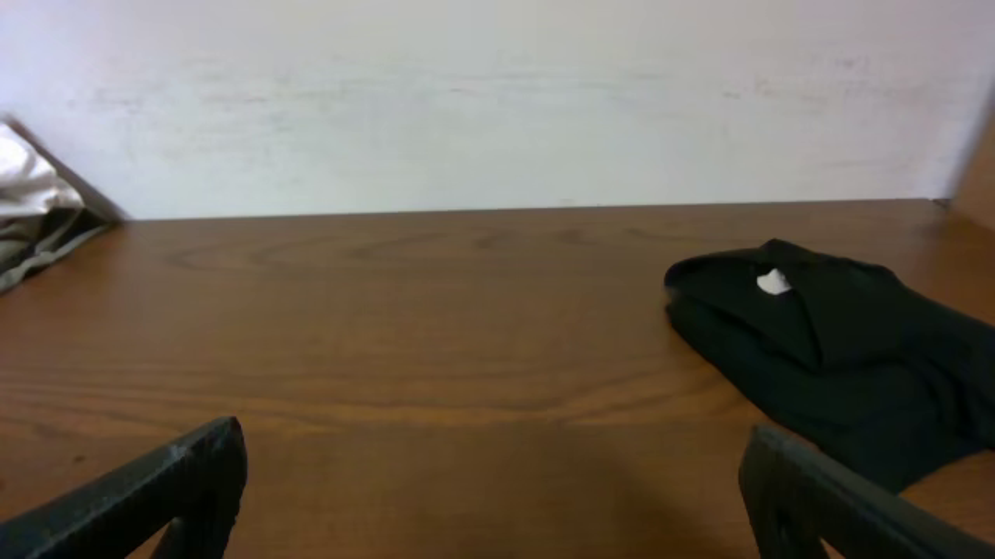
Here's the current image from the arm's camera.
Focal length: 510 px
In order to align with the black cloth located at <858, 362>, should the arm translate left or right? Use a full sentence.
The black cloth located at <858, 362> lies to the gripper's right.
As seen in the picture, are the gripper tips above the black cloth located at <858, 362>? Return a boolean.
False.
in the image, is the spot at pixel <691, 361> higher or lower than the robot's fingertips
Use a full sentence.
In the image, the spot at pixel <691, 361> appears higher than the robot's fingertips.
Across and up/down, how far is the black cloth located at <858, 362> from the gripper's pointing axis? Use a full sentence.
The alignment correction needed for the black cloth located at <858, 362> in the gripper frame is 8.3 inches right and 3.7 inches down.
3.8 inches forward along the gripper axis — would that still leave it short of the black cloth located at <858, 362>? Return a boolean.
true
